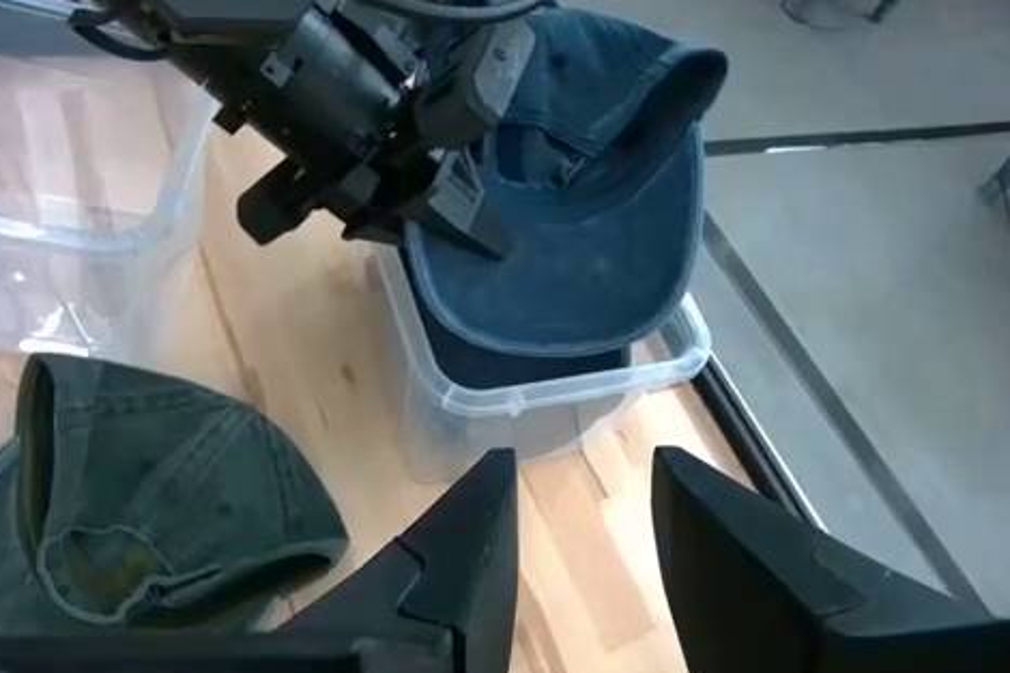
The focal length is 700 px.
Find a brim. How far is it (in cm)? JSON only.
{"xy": [585, 287], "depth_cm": 37.7}
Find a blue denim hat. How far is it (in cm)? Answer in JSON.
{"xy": [589, 155], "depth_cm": 37.2}
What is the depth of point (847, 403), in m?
1.90
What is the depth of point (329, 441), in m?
0.48
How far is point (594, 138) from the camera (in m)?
0.37
